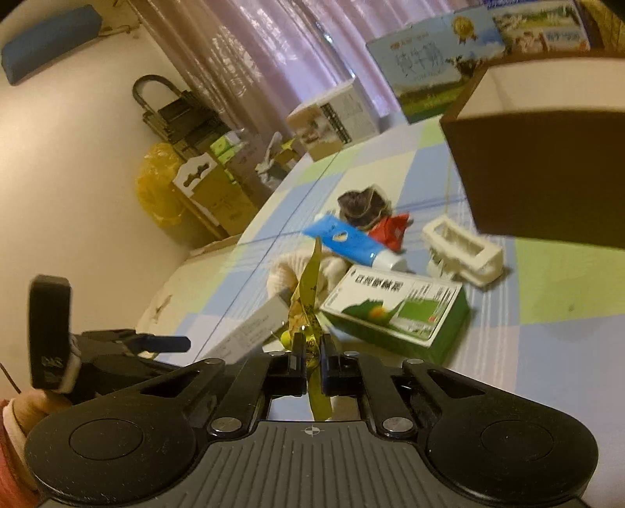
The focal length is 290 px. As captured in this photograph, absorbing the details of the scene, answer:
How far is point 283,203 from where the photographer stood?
605 millimetres

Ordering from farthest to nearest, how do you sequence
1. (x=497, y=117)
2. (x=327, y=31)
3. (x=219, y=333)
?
(x=327, y=31) → (x=219, y=333) → (x=497, y=117)

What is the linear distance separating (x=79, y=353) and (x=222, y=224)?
1.344m

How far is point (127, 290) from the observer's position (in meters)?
1.469

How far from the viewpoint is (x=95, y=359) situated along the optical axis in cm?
15.8

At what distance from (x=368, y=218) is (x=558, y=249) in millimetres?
235

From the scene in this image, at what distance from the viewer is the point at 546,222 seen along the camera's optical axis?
0.186 m

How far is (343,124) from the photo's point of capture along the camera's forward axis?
599mm

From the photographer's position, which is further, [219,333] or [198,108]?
[198,108]

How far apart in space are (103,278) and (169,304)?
1.544ft

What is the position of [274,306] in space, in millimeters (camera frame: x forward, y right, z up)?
(262, -34, -32)

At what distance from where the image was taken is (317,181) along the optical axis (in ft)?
1.931

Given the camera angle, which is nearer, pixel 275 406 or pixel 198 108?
pixel 275 406

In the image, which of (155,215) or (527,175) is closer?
(527,175)

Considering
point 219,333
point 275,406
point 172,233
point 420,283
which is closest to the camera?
point 420,283

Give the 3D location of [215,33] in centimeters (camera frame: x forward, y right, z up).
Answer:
(129.0, -59.8, 146.7)

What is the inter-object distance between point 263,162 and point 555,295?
1.276 m

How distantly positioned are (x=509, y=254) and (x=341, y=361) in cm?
20.9

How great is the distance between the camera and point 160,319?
4.374 ft

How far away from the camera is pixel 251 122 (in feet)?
5.805

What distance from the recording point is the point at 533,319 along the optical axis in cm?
16.6

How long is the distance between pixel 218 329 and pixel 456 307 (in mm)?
316

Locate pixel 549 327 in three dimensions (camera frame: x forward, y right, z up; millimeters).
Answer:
(153, 167, -40)
